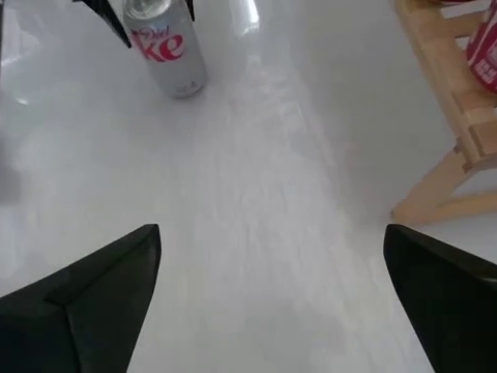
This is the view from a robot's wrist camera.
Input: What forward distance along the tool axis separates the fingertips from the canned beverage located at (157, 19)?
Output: 26.1 centimeters
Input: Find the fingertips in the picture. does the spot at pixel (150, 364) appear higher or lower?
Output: lower
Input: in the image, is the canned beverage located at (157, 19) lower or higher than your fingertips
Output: higher
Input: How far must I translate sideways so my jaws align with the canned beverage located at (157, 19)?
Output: 9.3 centimeters left
